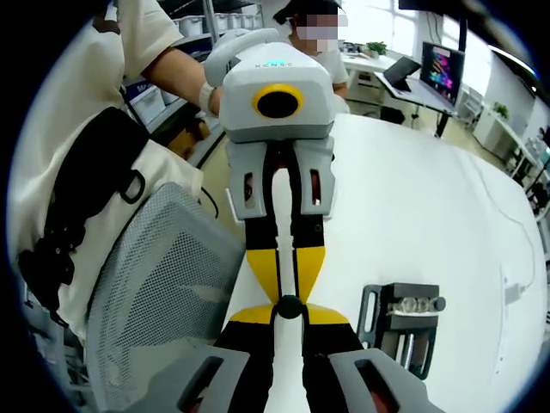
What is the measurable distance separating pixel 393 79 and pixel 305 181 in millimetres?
691

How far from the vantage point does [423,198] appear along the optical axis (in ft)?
0.993

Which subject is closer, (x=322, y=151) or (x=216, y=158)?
(x=322, y=151)

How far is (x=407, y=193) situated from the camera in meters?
0.313

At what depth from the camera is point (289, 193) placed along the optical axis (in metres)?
0.336

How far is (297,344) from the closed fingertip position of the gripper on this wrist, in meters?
0.130

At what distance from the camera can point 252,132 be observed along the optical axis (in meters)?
0.114

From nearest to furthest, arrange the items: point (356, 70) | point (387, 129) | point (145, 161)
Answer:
point (145, 161)
point (387, 129)
point (356, 70)

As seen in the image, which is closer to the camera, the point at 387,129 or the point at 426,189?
the point at 426,189

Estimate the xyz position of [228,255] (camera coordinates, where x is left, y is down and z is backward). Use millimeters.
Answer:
(91, 56, -273)

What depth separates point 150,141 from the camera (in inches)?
7.02

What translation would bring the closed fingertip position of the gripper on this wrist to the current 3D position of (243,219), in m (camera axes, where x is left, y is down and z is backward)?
(0.034, -0.061, -0.001)

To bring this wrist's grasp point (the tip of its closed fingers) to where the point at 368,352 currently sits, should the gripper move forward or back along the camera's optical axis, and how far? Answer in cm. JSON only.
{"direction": "back", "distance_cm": 7.4}

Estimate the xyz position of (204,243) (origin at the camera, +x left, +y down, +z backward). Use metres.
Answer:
(0.116, 0.036, -0.243)

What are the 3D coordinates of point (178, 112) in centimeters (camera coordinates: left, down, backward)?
(93.0, -92.5, -117.7)

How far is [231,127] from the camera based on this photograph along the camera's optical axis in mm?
106

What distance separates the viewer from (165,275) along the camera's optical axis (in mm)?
196

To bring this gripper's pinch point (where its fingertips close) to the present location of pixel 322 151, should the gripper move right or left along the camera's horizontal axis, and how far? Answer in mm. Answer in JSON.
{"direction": "right", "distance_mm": 24}

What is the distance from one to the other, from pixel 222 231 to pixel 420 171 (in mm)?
448

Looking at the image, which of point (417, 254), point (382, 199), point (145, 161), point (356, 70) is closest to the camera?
point (145, 161)

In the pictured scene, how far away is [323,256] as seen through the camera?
12.4 cm

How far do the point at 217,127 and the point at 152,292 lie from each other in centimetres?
195.5

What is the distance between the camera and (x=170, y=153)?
8.18 inches

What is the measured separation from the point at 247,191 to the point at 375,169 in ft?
1.069

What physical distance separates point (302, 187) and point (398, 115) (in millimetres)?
2139

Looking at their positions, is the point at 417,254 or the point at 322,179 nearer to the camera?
the point at 322,179

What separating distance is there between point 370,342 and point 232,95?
0.953 feet
